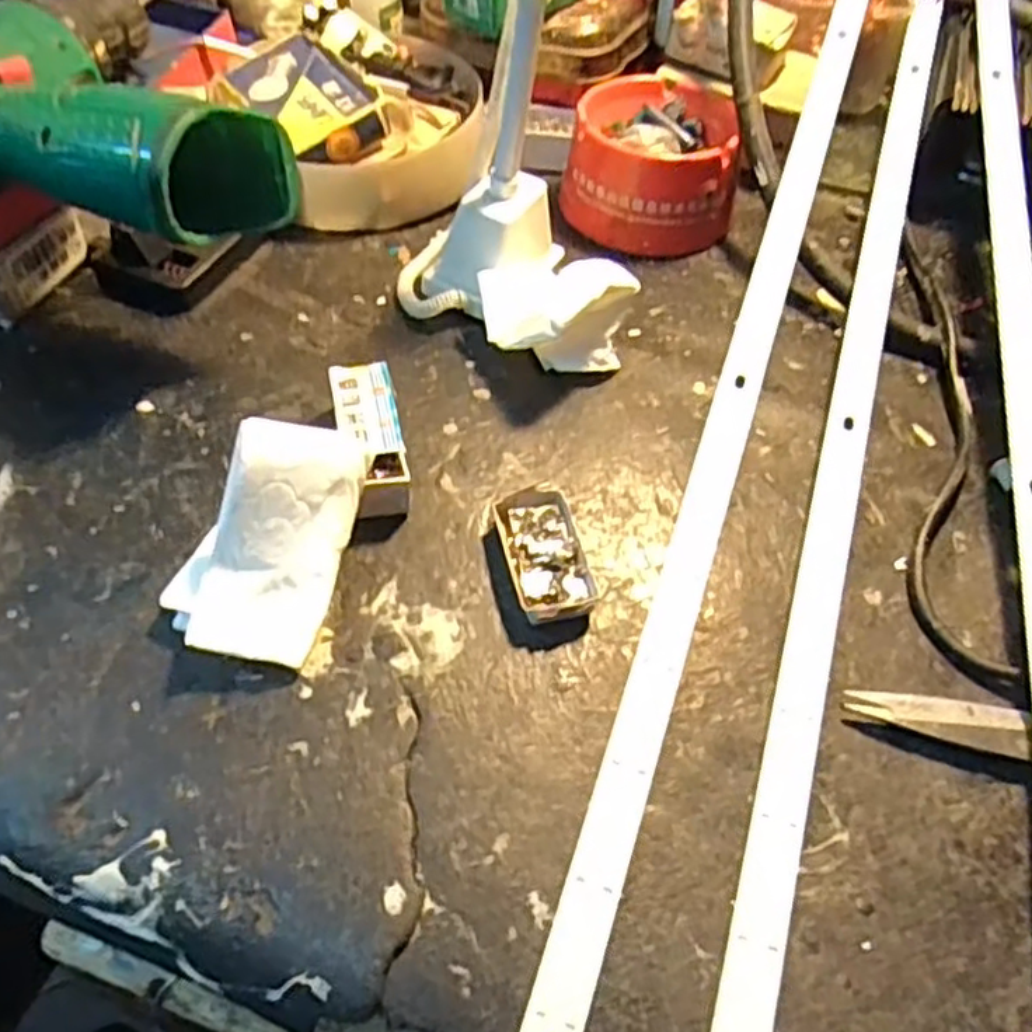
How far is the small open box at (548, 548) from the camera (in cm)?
30.1
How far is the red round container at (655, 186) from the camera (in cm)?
43.2
